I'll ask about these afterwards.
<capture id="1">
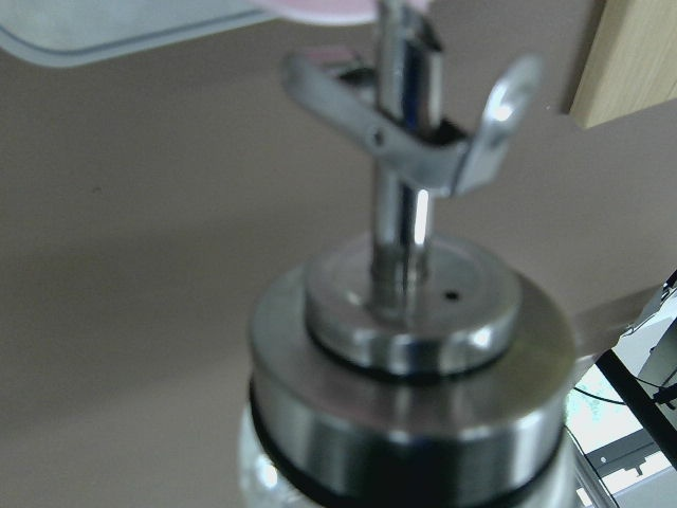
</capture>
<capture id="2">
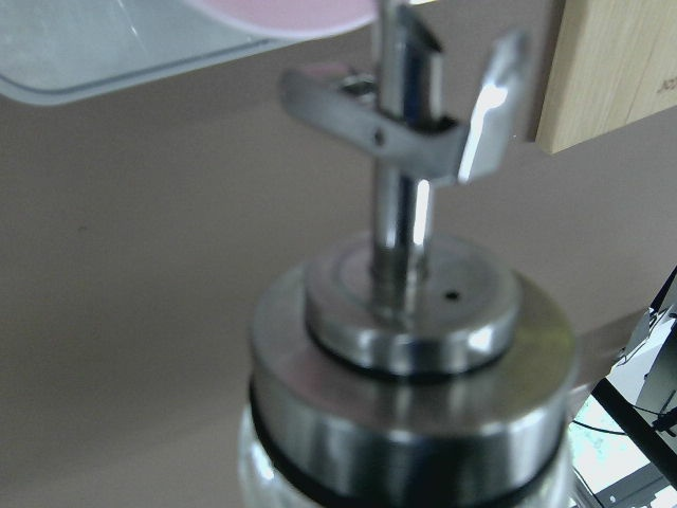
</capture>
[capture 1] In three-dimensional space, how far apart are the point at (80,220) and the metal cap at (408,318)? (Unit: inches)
I'd say 8.4 in.
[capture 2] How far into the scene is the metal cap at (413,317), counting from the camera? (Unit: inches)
The depth is 3.8 in.
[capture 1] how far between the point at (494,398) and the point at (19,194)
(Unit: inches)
It comes to 9.1 in.
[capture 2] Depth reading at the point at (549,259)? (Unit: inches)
18.9 in or so.
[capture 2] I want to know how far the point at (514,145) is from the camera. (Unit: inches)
I'd say 13.4 in.
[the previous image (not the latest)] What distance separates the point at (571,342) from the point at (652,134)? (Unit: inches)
14.0 in or so.
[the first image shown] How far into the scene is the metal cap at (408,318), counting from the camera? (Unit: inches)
Around 3.9 in.
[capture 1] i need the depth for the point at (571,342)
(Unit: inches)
Estimated at 4.3 in.
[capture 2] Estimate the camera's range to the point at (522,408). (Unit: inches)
The depth is 3.5 in.
